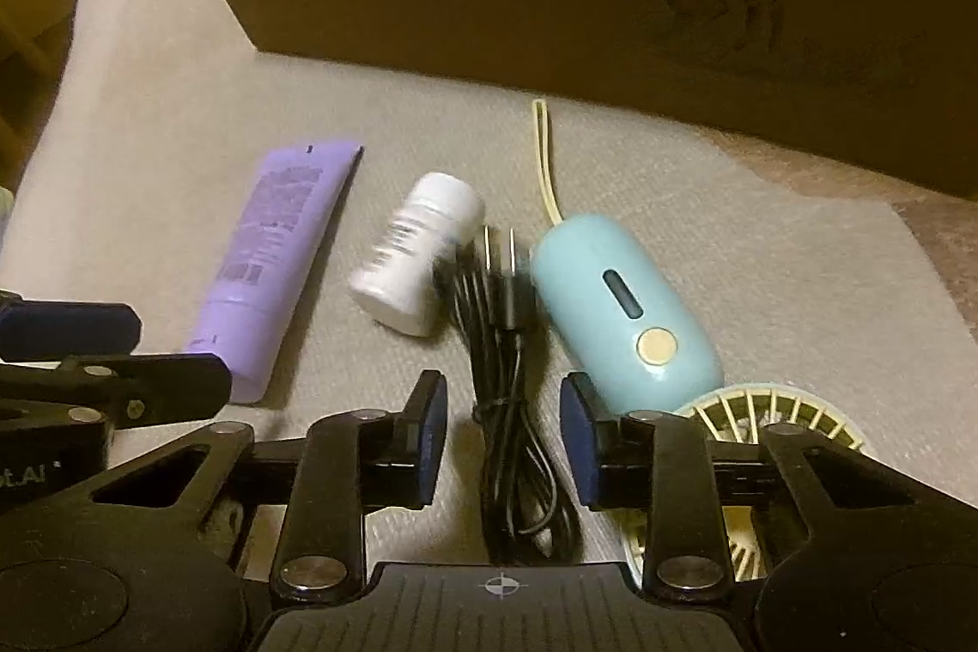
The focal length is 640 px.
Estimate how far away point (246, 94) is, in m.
0.294
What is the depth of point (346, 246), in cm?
22.8
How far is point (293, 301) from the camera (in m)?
0.206
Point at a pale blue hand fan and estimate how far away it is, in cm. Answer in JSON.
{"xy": [622, 310], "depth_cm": 15.9}
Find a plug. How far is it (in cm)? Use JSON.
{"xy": [504, 319], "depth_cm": 17.0}
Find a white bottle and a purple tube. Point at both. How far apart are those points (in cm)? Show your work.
White bottle: pixel (416, 254), depth ≈ 19.1 cm
Purple tube: pixel (279, 240), depth ≈ 21.1 cm
Gap in the image plane ≈ 5.1 cm
Depth gap = 21.1 − 19.1 = 2.0 cm
Distance = √(gap in the image plane² + depth gap²) = √(5.1² + 2.0²) = 5.5 cm
